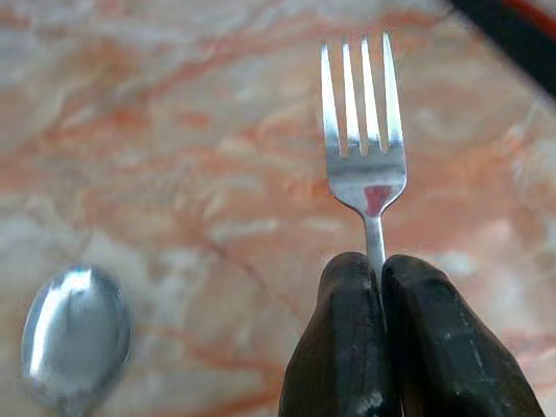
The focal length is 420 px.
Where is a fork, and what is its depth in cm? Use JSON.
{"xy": [368, 181], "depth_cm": 11.6}
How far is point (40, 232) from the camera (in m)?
0.212
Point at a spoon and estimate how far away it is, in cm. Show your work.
Pixel: (77, 330)
Endpoints: (22, 359), (104, 393)
Size in the image = √((104 - 22)² + (393 - 359)²) = 89 px
True size ≈ 3.1 cm
Depth = focal length × true size / size in the image = 420 × 3.1 / 89 = 14.6 cm
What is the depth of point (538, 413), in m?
0.061
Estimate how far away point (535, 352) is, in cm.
16.7
